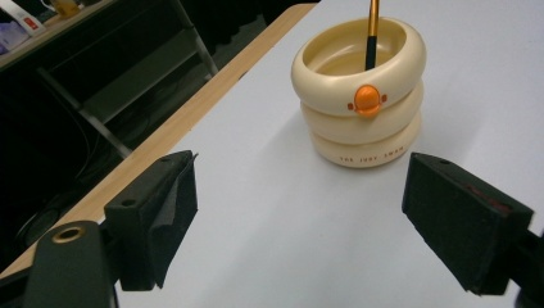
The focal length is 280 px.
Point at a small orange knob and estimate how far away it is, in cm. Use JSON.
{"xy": [367, 104], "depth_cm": 18.9}
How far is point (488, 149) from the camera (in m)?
0.230
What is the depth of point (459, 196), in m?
0.074
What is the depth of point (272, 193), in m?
0.273
